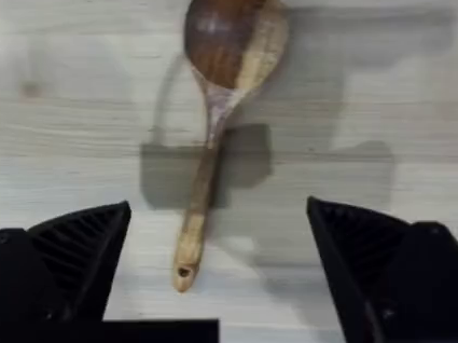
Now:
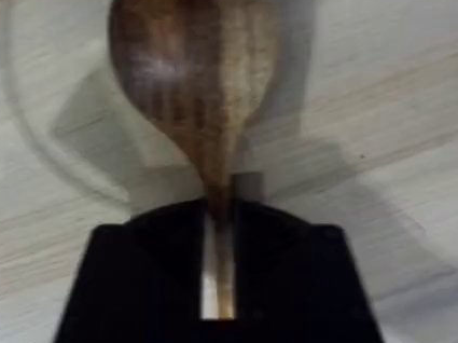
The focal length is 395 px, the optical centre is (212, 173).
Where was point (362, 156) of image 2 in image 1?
[311, 149]
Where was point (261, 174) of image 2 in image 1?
[243, 134]
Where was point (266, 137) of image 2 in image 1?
[255, 111]
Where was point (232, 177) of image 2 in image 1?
[225, 130]
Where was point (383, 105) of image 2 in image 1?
[334, 119]
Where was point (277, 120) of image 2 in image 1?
[266, 102]
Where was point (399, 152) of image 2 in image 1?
[335, 156]
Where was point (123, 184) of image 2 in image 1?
[153, 106]
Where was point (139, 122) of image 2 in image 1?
[181, 68]
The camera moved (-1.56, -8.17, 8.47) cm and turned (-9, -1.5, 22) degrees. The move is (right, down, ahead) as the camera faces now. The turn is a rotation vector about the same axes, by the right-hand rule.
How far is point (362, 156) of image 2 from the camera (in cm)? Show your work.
In image 1: (311, 149)
Lens distortion: small
Corrected for the turn = (311, 149) rotated by (9, 1.5, -22) degrees = (296, 48)
Disparity in y = 48 - 156 = -108 px
Pixels from centre = 48 - 173 = -125 px
Depth = (focal length * move down - pixels from centre * move ahead) / disparity = (395 * (-8.17) - (-125) * 8.47) / (-108) = (-3227.15 - (-1058.75)) / (-108) = -2168.4 / (-108) = 20.1 cm
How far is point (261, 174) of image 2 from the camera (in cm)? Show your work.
In image 1: (243, 134)
Lens distortion: small
Corrected for the turn = (243, 134) rotated by (9, 1.5, -22) degrees = (225, 60)
Disparity in y = 60 - 174 = -114 px
Pixels from centre = 60 - 173 = -113 px
Depth = (focal length * move down - pixels from centre * move ahead) / disparity = (395 * (-8.17) - (-113) * 8.47) / (-114) = (-3227.15 - (-957.11)) / (-114) = -2270.04 / (-114) = 19.9 cm
